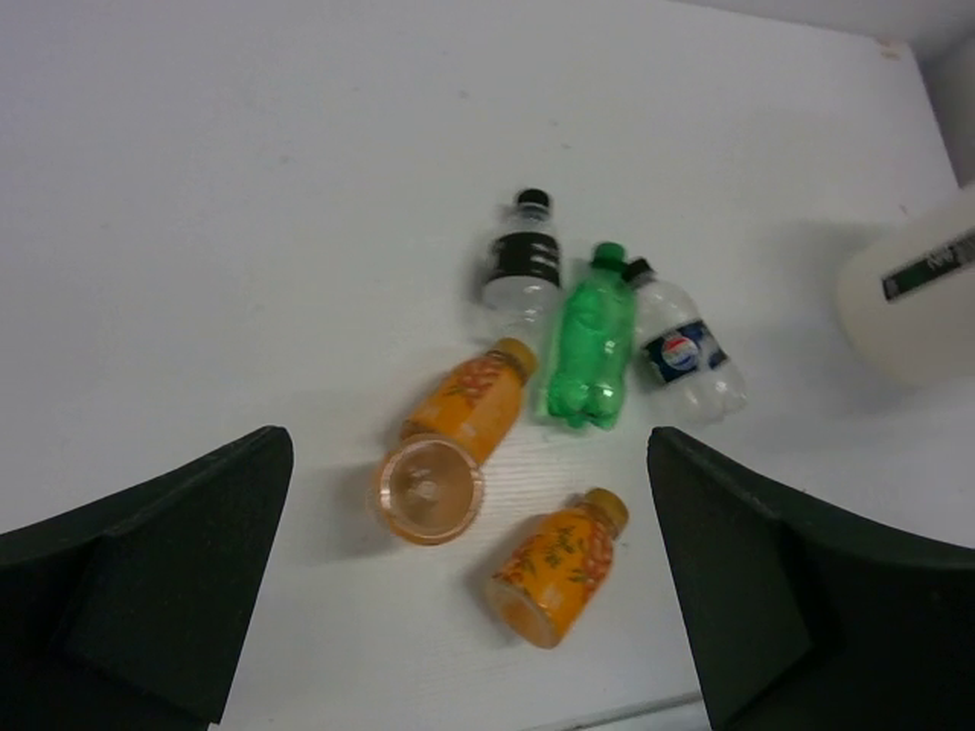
Do you know how wide the green bottle at (587, 343) is in centimetres?
=> roughly 6.1 cm
Report the longest visible dimension of the green bottle at (587, 343). Report lengths in centimetres.
=> Roughly 16.0 cm at its longest.
